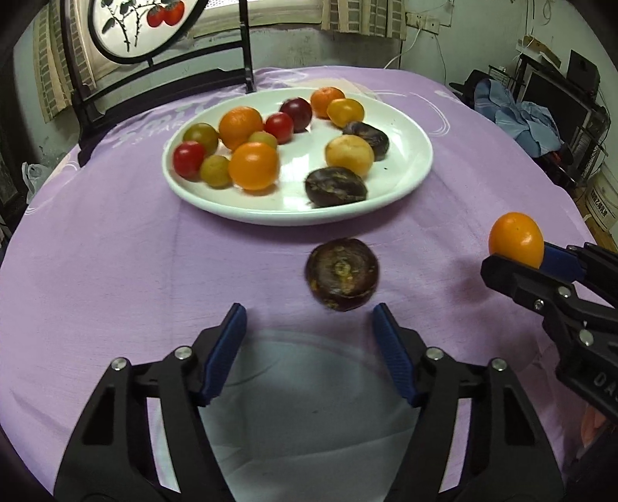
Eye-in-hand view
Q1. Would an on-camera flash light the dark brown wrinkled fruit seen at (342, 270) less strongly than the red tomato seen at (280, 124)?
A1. no

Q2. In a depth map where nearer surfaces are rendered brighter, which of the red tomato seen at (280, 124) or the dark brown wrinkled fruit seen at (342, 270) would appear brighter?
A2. the dark brown wrinkled fruit

